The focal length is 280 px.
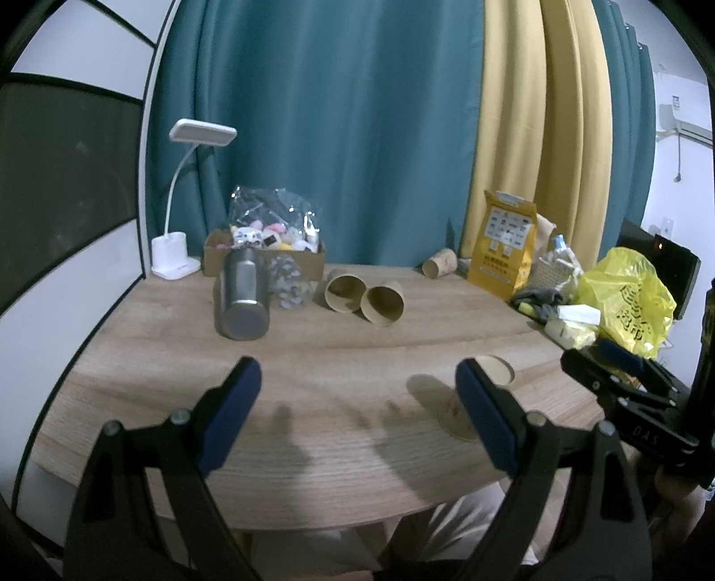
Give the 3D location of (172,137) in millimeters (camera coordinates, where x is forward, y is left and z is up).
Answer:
(332, 310, 255)

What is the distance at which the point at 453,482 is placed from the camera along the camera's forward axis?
0.209 metres

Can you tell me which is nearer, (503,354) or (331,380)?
(331,380)

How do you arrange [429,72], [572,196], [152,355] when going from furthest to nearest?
[572,196] → [429,72] → [152,355]

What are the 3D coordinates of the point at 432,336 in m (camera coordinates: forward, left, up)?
(0.454, -0.131, -0.081)

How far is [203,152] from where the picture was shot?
46.0 cm

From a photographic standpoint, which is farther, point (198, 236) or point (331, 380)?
point (198, 236)

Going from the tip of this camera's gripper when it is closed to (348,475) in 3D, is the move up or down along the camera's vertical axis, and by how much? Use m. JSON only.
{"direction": "down", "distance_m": 0.137}

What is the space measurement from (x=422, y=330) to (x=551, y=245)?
0.497 metres

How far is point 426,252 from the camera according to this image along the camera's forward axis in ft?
2.495

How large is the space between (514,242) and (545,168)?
1.281 ft

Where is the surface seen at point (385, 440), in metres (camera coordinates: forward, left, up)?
(0.255, -0.031, -0.158)

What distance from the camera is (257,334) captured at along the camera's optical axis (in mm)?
362

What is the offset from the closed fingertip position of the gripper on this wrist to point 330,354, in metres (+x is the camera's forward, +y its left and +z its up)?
(0.245, 0.036, -0.056)

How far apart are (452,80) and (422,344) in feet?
2.176

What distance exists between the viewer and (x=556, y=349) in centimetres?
44.1

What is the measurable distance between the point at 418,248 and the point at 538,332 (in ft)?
1.293

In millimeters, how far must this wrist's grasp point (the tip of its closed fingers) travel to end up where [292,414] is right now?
183

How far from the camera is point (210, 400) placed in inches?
3.04

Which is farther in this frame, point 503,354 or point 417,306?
point 417,306

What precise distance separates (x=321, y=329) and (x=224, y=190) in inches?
15.57

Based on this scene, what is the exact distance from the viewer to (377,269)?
714mm

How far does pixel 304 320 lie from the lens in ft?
1.444

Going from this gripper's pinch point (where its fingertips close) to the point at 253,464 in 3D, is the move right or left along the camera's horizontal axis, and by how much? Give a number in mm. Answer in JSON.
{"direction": "left", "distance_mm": 94}

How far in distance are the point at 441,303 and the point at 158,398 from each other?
0.542 meters

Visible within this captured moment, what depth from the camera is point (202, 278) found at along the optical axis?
0.509 metres

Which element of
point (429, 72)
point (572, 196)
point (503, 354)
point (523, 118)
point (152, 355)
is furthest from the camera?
point (572, 196)
